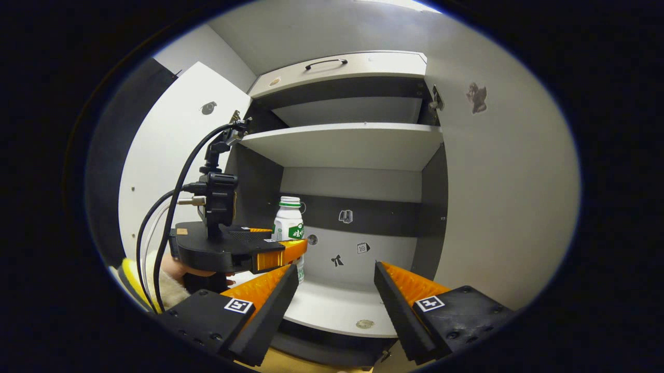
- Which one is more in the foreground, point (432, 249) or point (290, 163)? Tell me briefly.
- The nearer to the camera, of point (432, 249) and point (290, 163), is point (432, 249).
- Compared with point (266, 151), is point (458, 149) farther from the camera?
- no
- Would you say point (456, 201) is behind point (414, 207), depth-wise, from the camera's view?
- no
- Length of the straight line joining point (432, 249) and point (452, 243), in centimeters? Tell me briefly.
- In the real scene, point (432, 249) and point (452, 243) are separated by 13.2 cm, point to point.
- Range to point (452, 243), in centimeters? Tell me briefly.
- Relative to the camera, point (452, 243) sits at a depth of 16.0 cm.
